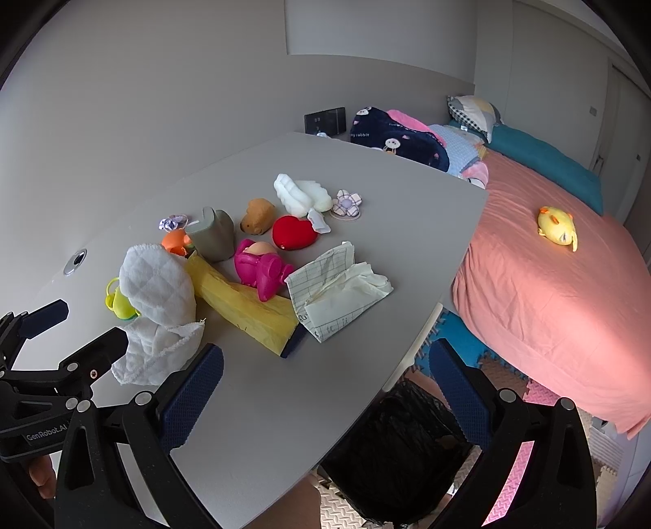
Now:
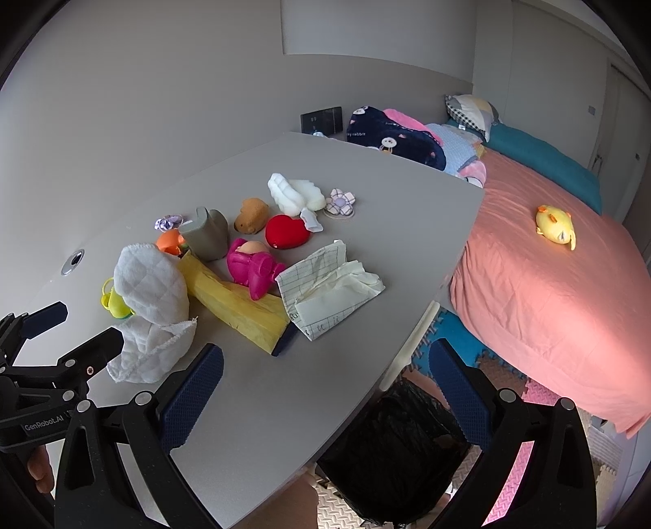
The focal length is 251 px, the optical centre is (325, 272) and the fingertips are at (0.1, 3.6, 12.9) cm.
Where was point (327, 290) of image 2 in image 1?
[336, 292]
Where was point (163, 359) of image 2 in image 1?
[171, 362]
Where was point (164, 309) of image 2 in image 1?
[171, 310]
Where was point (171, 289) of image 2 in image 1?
[178, 291]
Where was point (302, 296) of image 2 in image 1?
[312, 298]
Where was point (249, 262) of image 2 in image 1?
[257, 263]
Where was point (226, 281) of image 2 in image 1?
[233, 282]
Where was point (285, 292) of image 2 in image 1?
[294, 293]
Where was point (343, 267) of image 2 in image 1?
[351, 268]
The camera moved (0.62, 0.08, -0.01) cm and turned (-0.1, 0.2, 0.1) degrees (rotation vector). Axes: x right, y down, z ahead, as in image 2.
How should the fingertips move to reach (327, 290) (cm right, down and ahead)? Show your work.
Match in image 1: (336, 292)
Lens distortion: small
Corrected for the turn = (336, 292) rotated by (0.1, -0.2, -0.1) degrees = (335, 292)
Disparity in x = 335 − 327 = 8 px, too small to triangulate
Estimated depth ≈ 19.0 cm
Right of the camera = (x − centre x) × depth / focal length = (327 − 325) × 19.0 / 251 = 0.2 cm
Down from the camera = (y − centre y) × depth / focal length = (290 − 272) × 19.0 / 251 = 1.4 cm
Offset = (right, down, depth) − fingertips = (0.2, 1.4, 19.0) − (0.1, 3.6, 12.9) = (0.1, -2.2, 6.1) cm
Is that point where the fingertips would close? no
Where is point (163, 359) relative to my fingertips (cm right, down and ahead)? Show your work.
Match in image 1: (171, 362)
Lens distortion: too large to triangulate
Estimated depth ≈ 14.3 cm
Right of the camera ≈ -11.5 cm
Down from the camera ≈ 6.2 cm
Offset = (right, down, depth) − fingertips = (-11.5, 6.2, 14.3) − (0.1, 3.6, 12.9) = (-11.6, 2.6, 1.4) cm
Is that point where the fingertips would close? no
